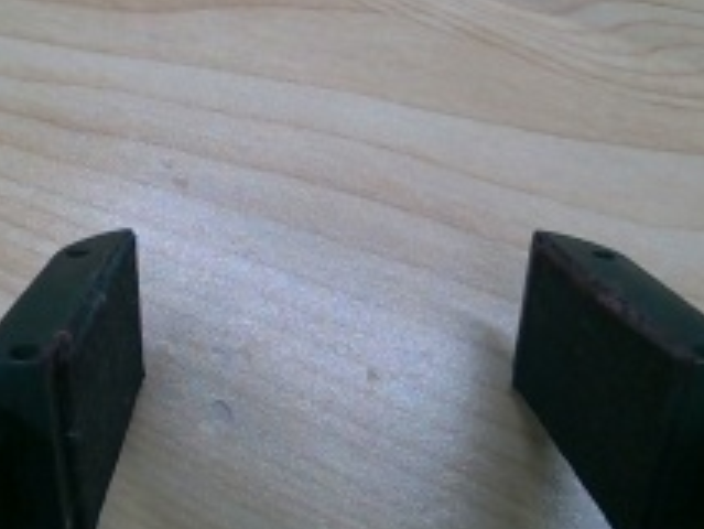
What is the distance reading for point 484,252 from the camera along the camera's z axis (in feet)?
0.418

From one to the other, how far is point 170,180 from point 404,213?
0.043 meters

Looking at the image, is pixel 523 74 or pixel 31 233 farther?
pixel 523 74

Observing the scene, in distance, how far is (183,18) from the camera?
14.6cm

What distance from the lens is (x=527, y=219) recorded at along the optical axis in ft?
0.432

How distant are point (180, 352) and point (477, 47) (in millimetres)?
86

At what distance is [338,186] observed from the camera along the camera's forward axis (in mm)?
131

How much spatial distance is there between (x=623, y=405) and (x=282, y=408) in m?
0.052

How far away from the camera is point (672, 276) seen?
5.06 inches

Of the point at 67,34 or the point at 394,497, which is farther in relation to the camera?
the point at 67,34

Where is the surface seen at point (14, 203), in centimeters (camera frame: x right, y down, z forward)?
(-6.0, -1.1, 12.2)

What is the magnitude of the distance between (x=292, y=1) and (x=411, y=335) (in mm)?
78

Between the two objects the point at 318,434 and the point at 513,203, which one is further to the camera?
the point at 513,203

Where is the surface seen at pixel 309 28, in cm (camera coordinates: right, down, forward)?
(-0.9, -4.9, 14.8)

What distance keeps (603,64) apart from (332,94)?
0.055m

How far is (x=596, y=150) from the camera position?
0.140 m

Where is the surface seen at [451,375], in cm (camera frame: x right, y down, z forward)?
(1.5, 1.8, 11.7)

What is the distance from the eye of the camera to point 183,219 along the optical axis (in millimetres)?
125

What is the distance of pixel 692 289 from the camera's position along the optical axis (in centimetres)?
12.8

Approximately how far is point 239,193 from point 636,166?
7.3 cm

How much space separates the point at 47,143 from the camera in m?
0.129
